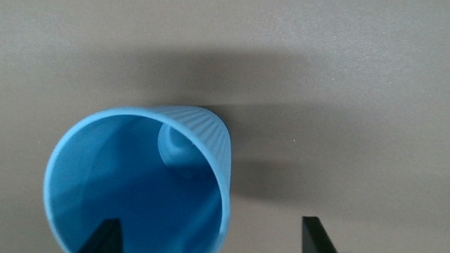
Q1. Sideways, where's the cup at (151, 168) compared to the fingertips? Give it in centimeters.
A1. 4.7 centimeters to the left, roughly.

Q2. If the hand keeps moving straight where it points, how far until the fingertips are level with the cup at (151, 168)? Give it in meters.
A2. Estimated 0.072 meters.

